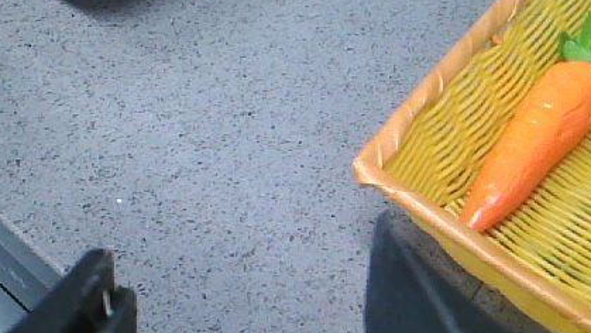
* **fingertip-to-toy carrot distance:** 32.4 centimeters
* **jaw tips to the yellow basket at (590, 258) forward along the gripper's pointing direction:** 21.5 centimeters
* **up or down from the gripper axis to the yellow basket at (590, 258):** down
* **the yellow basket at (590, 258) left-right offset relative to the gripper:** right: 18.0 centimeters
